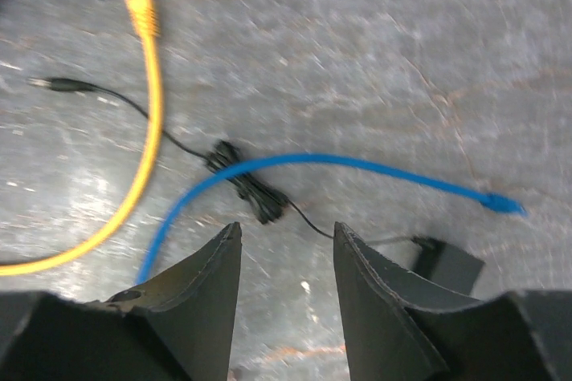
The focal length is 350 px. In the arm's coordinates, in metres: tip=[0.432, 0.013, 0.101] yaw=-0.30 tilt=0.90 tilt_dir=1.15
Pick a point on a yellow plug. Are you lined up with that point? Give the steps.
Yellow plug: at (149, 20)
Going straight down, the gripper lands at: (271, 216)
Error right in the image ≈ -0.077 m
Error up in the image ≈ 0.123 m
Image right, in the arm's axes = (cos(yaw), sin(yaw)) = (cos(-0.30), sin(-0.30)) = (0.955, -0.296)
Image up, in the arm's axes = (-sin(yaw), cos(yaw)) = (0.296, 0.955)
Move = error right × image right + error up × image up = -0.077 × (0.955, -0.296) + 0.123 × (0.296, 0.955) = (-0.037, 0.140) m
Goal = tip + move = (0.432, 0.013) + (-0.037, 0.140) = (0.395, 0.153) m
Length of the move = √((-0.037)² + 0.140²) = 0.145 m
Lined up (within 0.02 m)? 0.145 ≥ 0.02, so no
